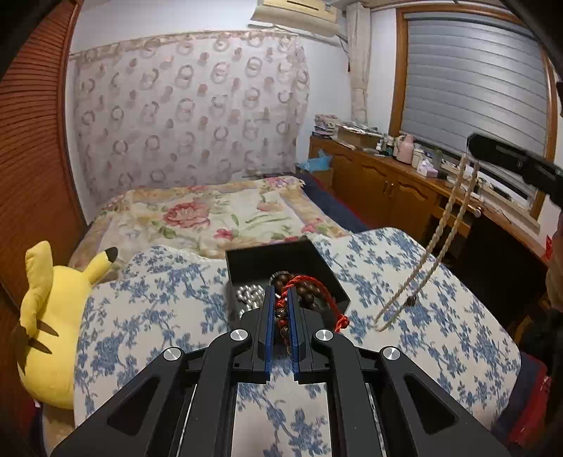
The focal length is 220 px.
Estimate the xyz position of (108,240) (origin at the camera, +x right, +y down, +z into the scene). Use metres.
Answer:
(-0.760, 0.007, 0.733)

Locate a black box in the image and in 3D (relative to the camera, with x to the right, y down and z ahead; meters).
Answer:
[267, 257], at (-0.020, 0.026, 0.318)

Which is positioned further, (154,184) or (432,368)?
(154,184)

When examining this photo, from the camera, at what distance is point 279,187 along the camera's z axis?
4.478 ft

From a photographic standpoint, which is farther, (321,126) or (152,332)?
(321,126)

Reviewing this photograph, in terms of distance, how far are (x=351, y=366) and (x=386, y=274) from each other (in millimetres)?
339

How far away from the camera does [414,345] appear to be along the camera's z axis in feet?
0.770

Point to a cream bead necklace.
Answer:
(440, 228)

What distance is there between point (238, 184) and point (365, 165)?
1012mm

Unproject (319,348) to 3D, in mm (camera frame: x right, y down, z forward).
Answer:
(15, 41, 74)

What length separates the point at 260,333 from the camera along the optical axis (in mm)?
82

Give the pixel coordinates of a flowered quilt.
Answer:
(218, 214)

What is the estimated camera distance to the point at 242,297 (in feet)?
0.943

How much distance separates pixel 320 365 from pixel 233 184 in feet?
4.648

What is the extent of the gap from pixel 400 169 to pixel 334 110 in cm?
125.3

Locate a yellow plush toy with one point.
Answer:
(45,316)

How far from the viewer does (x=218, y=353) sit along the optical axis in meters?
0.067

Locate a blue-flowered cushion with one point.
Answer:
(158, 316)

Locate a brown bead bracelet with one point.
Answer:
(306, 296)

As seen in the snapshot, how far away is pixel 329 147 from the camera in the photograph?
1.928 metres

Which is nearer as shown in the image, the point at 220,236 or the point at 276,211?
the point at 220,236

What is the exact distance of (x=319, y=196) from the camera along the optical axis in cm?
130.7

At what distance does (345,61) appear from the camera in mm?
1731
